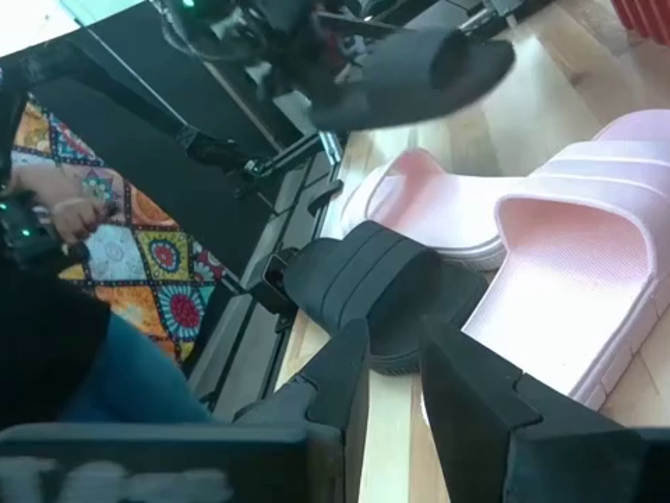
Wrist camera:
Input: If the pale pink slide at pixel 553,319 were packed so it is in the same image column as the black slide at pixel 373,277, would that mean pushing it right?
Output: No.
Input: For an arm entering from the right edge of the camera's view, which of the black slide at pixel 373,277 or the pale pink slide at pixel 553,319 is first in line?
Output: The pale pink slide.
